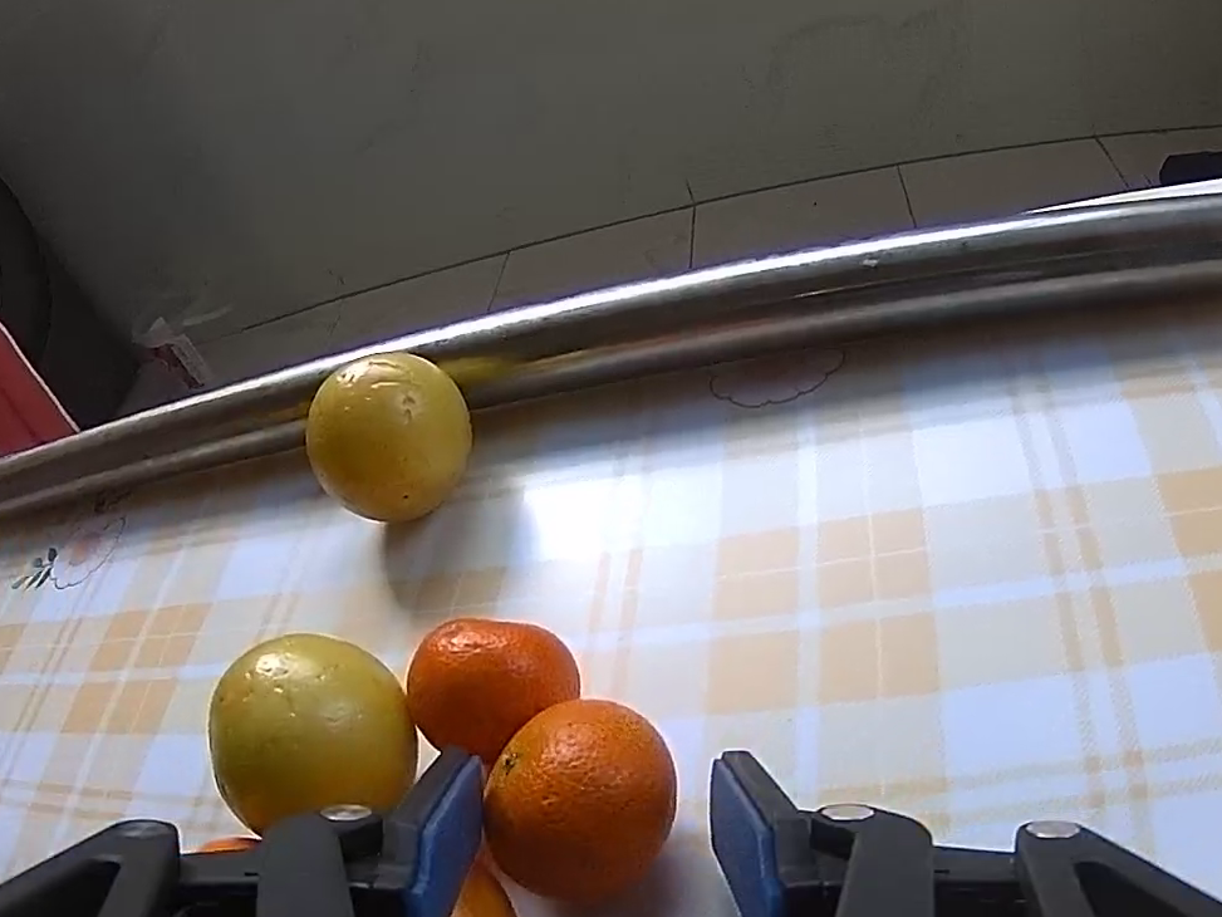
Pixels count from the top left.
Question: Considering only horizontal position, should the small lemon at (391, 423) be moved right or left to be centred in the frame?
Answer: right

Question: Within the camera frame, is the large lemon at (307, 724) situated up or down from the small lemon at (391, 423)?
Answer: down

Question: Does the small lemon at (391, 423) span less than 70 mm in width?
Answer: yes

